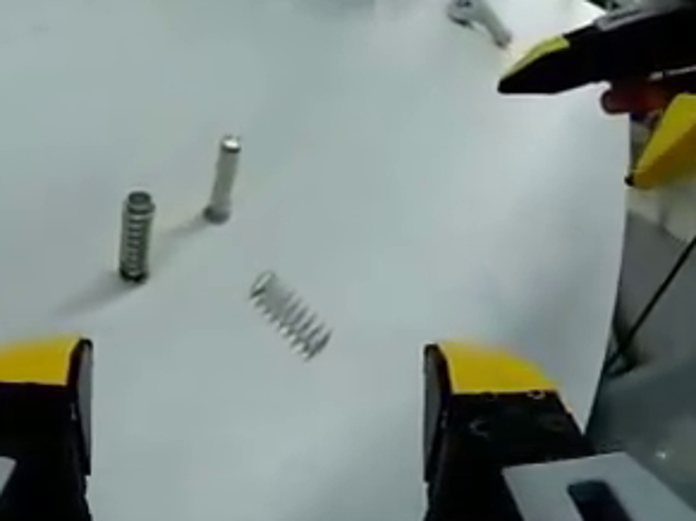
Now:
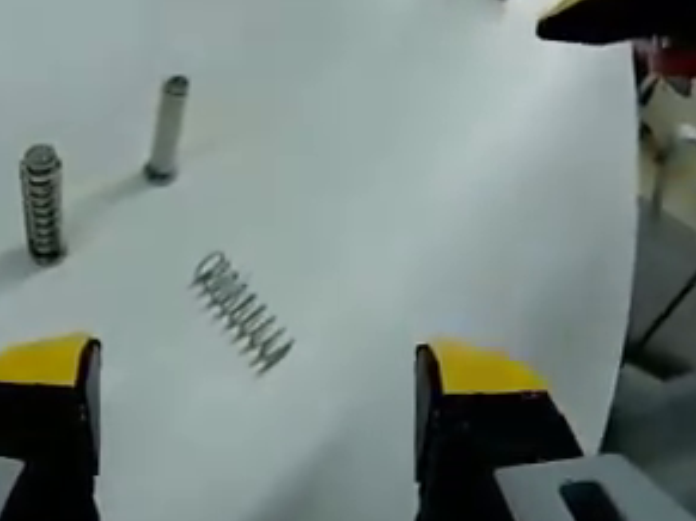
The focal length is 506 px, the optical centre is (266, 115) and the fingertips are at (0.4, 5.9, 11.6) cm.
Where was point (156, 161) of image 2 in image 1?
[214, 205]
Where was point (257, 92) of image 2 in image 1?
[289, 145]
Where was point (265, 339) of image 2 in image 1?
[309, 333]
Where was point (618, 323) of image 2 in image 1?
[603, 322]
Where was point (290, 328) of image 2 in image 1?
[329, 323]
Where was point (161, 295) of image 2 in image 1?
[225, 308]
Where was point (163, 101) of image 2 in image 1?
[221, 158]
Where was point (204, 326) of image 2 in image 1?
[260, 329]
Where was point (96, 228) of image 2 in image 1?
[172, 257]
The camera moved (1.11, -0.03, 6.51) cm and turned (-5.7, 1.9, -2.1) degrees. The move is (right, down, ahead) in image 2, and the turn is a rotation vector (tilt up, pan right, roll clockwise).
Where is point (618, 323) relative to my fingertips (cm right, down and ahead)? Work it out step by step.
In image 1: (603, 322)
Lens distortion: significant, but it mostly cancels in the depth
Without the rotation = (603, 322) rotated by (5.7, -1.9, 2.1) degrees = (562, 273)
Shift in x = 562 − 618 = -56 px
Pixels from centre = 562 − 266 = 296 px
Depth = (focal length × move right − pixels from centre × move ahead) ÷ shift = (506 × 1.11 − 296 × 6.51) ÷ (-56) = (561.66 − 1926.96) ÷ (-56) = -1365.3 ÷ (-56) = 24.4 cm
Right of the camera ≈ 22.3 cm
Down from the camera ≈ 13.2 cm
From the fingertips = (right, down, depth) − fingertips = (22.3, 13.2, 24.4) − (0.4, 5.9, 11.6) = (21.9, 7.3, 12.8) cm
Is that point where the fingertips would close? no
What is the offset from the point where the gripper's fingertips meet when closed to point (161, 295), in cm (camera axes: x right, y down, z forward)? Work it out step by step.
In image 1: (225, 308)
Lens distortion: small
Without the rotation = (225, 308) rotated by (5.7, -1.9, 2.1) degrees = (204, 251)
Shift in y = 251 − 295 = -44 px
Pixels from centre = 251 − 115 = 136 px
Depth = (focal length × move down − pixels from centre × move ahead) ÷ shift = (506 × (-0.03) − 136 × 6.51) ÷ (-44) = (-15.18 − 885.36) ÷ (-44) = -900.54 ÷ (-44) = 20.5 cm
Right of the camera ≈ -4.5 cm
Down from the camera ≈ 7.8 cm
From the fingertips = (right, down, depth) − fingertips = (-4.5, 7.8, 20.5) − (0.4, 5.9, 11.6) = (-4.9, 1.9, 8.9) cm
Is that point where the fingertips would close? no
